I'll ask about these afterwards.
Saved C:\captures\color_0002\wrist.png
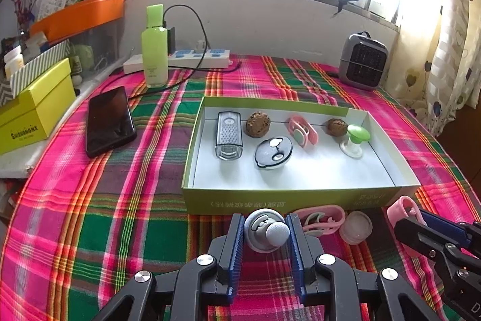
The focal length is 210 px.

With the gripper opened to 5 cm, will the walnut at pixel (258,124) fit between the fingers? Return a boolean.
true

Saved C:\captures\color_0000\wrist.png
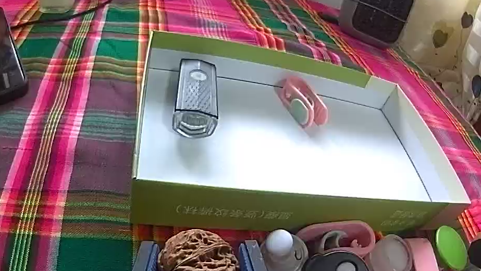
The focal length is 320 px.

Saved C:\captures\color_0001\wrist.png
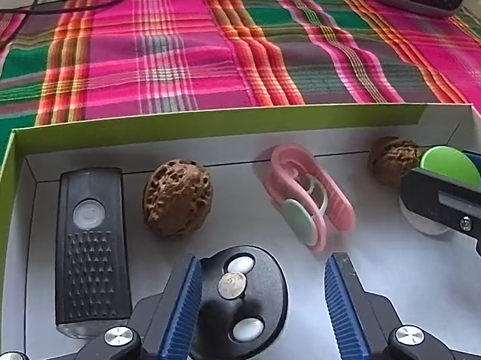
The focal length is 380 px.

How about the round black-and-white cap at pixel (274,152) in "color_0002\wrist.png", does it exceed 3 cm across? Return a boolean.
true

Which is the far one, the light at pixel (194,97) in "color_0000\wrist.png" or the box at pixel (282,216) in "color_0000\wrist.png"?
It would be the light.

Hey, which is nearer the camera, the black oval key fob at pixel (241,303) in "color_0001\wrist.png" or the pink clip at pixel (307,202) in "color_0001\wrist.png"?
The black oval key fob, it seems.

